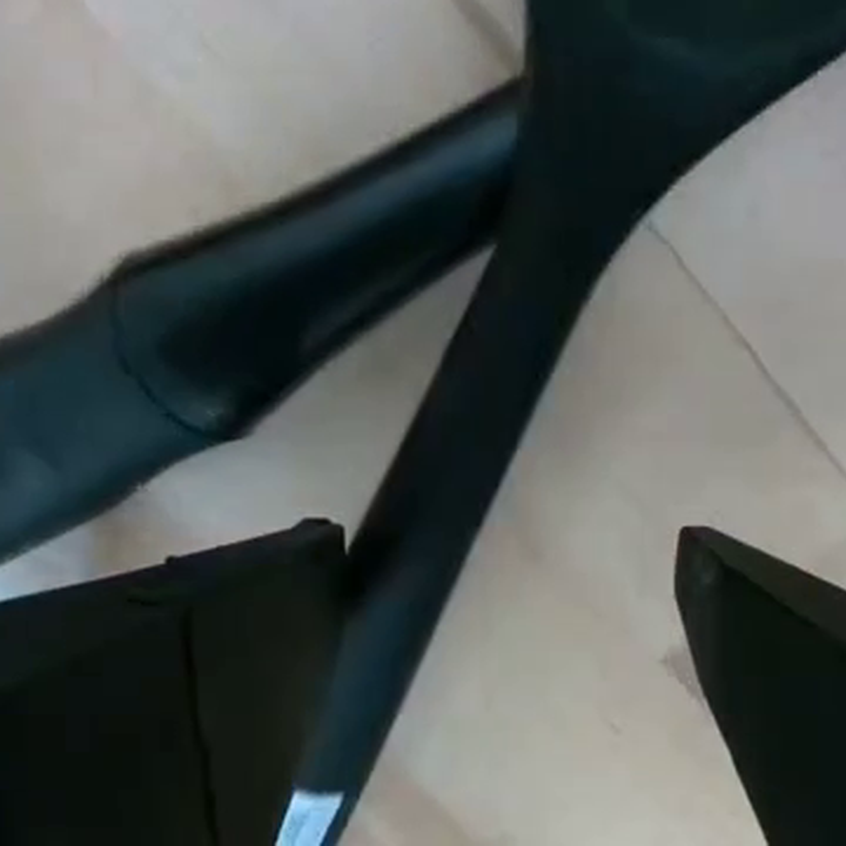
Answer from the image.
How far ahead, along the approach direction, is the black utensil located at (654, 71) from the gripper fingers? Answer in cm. 1.0 cm
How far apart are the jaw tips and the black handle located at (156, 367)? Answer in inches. 2.2 in
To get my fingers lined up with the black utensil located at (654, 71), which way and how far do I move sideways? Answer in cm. 1.6 cm to the right
